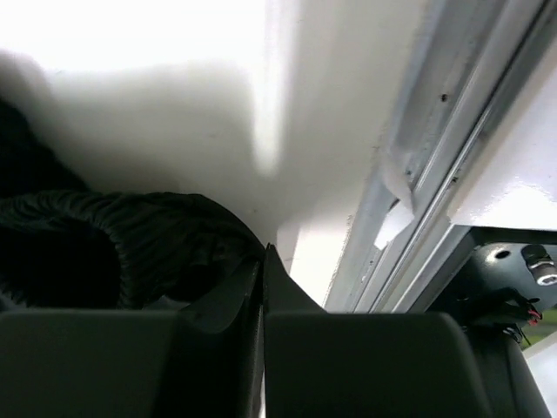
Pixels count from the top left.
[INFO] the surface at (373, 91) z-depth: 0.108 m
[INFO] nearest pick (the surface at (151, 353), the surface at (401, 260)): The surface at (151, 353)
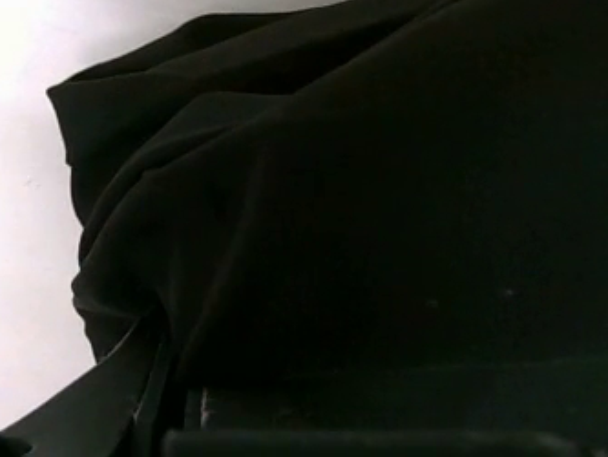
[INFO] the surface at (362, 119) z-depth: 0.146 m
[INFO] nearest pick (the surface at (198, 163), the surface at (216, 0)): The surface at (198, 163)
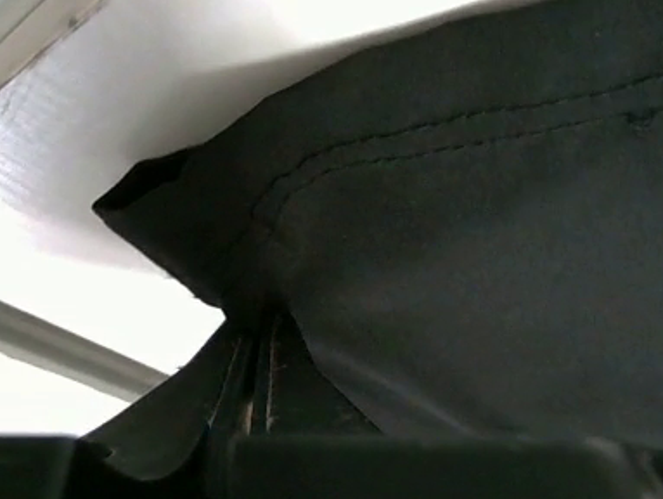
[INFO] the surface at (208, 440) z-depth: 0.077 m
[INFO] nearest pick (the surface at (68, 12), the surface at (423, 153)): The surface at (68, 12)
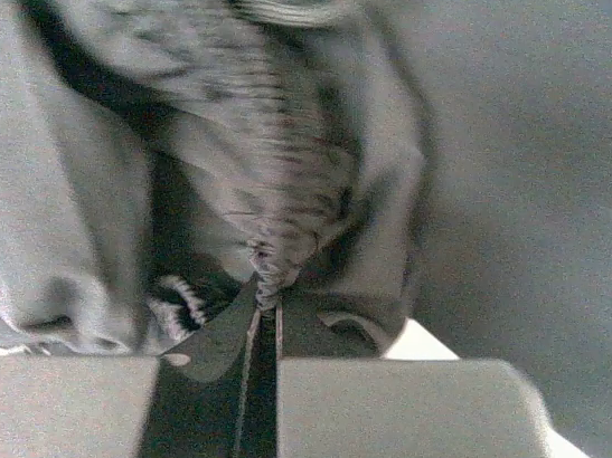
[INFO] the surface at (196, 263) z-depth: 0.172 m
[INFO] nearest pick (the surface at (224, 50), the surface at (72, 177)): The surface at (224, 50)
